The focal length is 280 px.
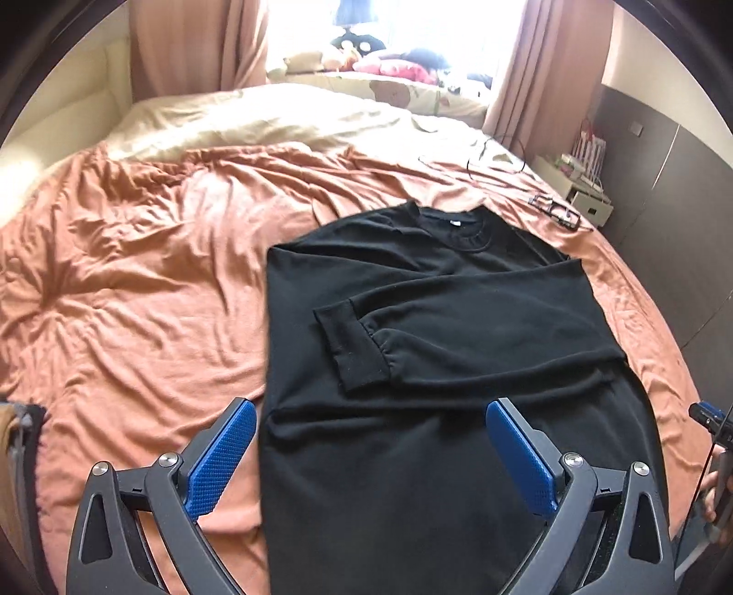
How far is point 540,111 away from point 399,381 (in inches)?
63.87

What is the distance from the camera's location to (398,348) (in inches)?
11.52

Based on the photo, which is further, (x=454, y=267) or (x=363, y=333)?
(x=454, y=267)

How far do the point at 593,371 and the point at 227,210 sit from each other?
62.3 cm

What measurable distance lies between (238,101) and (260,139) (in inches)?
13.14

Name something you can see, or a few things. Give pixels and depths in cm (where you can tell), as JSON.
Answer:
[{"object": "cream sheet", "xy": [257, 119], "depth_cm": 58.5}, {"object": "collar", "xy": [458, 228], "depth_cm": 45.0}, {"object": "window", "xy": [390, 27]}, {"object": "orange bedspread", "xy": [137, 284], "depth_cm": 32.7}]

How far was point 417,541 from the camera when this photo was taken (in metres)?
0.179

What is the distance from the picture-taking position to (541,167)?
1.149m

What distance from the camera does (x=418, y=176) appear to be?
21.61 inches

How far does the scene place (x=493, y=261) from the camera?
17.07 inches

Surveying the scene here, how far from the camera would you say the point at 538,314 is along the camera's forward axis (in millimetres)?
364

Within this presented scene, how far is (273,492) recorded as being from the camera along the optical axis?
0.195 metres

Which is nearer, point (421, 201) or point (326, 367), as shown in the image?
point (326, 367)

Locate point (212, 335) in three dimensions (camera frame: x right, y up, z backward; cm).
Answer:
(-18.6, -2.0, -30.2)

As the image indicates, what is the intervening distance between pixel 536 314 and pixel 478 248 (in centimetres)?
15.2

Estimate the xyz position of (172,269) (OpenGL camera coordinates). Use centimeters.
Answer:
(-29.4, 7.3, -34.7)

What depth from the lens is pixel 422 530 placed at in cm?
18.6

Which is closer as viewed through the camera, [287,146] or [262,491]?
[262,491]
